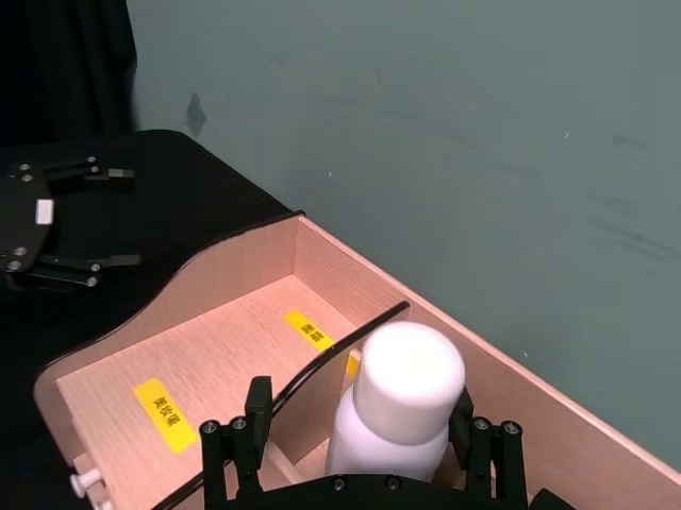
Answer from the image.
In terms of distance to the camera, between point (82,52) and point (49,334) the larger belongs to point (82,52).
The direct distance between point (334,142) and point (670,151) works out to 12.6 inches.
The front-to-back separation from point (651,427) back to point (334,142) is 6.1 inches.
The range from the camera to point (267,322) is 11.5 inches.
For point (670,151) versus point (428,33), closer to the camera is point (670,151).
